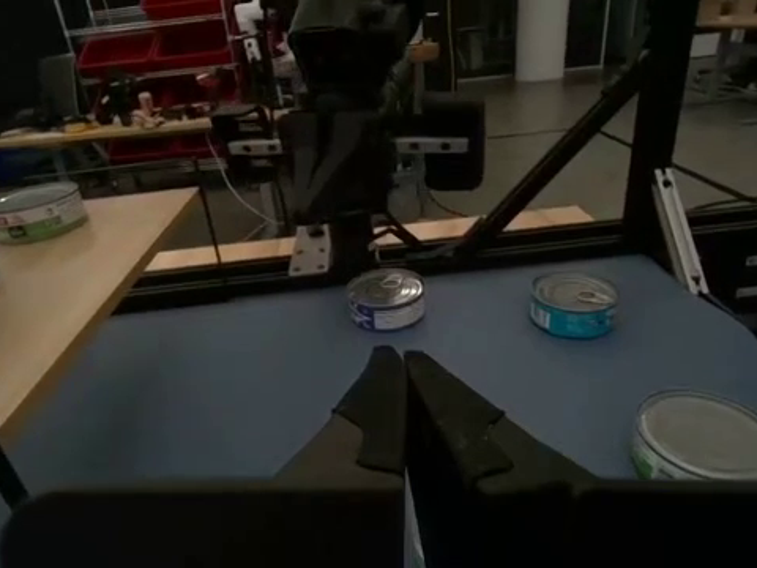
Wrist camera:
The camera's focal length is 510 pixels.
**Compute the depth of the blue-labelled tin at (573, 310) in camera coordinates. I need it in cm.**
48.7 cm, roughly.

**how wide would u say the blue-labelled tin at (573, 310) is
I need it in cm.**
Probably around 7.7 cm.

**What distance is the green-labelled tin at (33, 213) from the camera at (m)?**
0.461 m from the camera.

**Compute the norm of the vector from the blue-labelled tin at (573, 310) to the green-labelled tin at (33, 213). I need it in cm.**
Around 50.9 cm.

